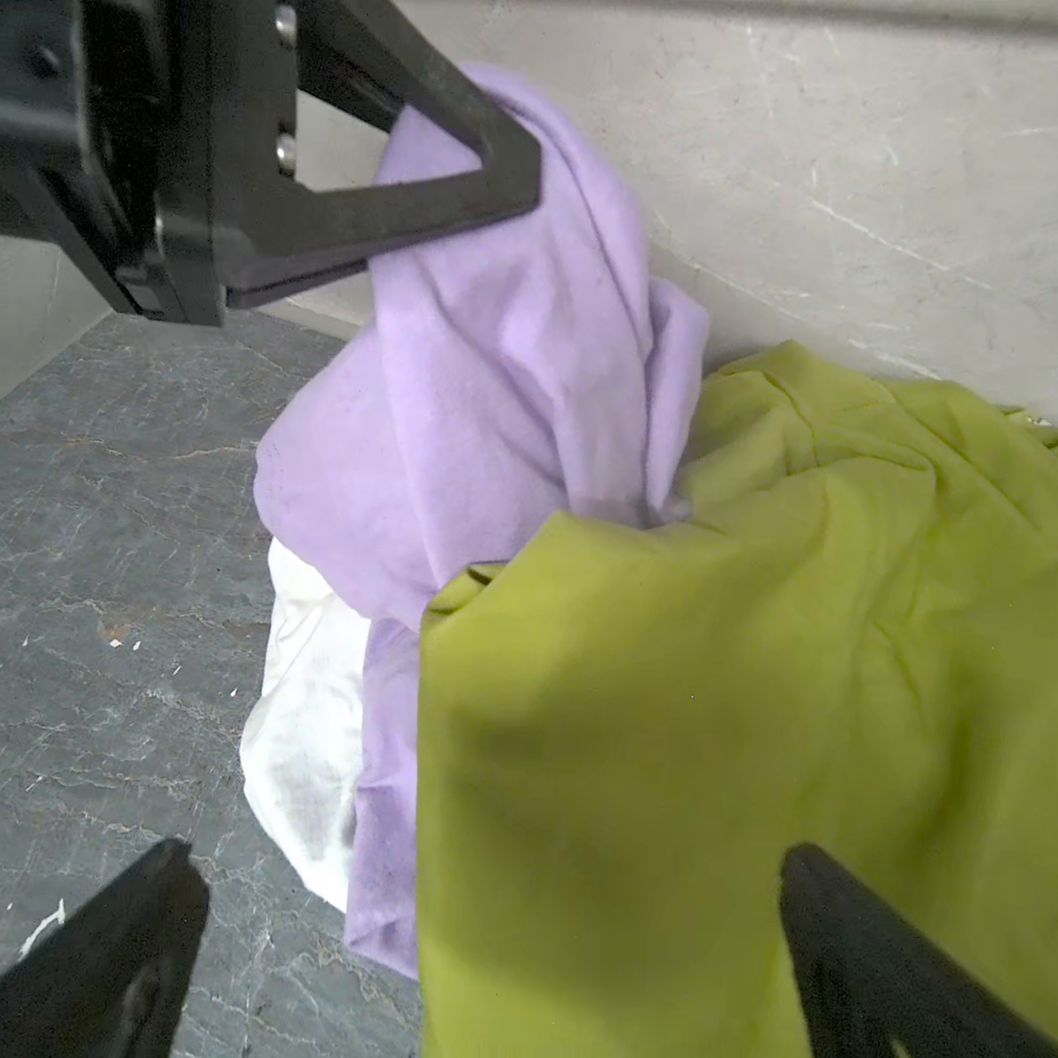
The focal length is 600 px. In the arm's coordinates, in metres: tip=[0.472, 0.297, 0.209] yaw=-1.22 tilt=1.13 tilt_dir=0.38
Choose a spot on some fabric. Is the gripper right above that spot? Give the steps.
Fabric: pixel (1023, 681)
Where the gripper would land: (515, 964)
Error right in the image ≈ 0.180 m
Error up in the image ≈ 0.066 m
Image right, in the arm's axes = (cos(yaw), sin(yaw)) = (cos(-1.22), sin(-1.22)) = (0.344, -0.939)
Image up, in the arm's axes = (-sin(yaw), cos(yaw)) = (0.939, 0.344)
Move = error right × image right + error up × image up = 0.180 × (0.344, -0.939) + 0.066 × (0.939, 0.344) = (0.124, -0.146) m
Target = tip + move = (0.472, 0.297) + (0.124, -0.146) = (0.596, 0.151) m
Length of the move = √(0.124² + (-0.146)²) = 0.192 m
Lined up (within 0.02 m)? 0.192 ≥ 0.02, so no
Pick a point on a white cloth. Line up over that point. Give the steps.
White cloth: pixel (299, 752)
Where the gripper would land: (515, 964)
Error right in the image ≈ -0.092 m
Error up in the image ≈ 0.073 m
Image right, in the arm's axes = (cos(yaw), sin(yaw)) = (cos(-1.22), sin(-1.22)) = (0.344, -0.939)
Image up, in the arm's axes = (-sin(yaw), cos(yaw)) = (0.939, 0.344)
Move = error right × image right + error up × image up = -0.092 × (0.344, -0.939) + 0.073 × (0.939, 0.344) = (0.037, 0.111) m
Target = tip + move = (0.472, 0.297) + (0.037, 0.111) = (0.509, 0.408) m
Length of the move = √(0.037² + 0.111²) = 0.117 m
Lined up before moving (within 0.02 m)? 0.117 ≥ 0.02, so no
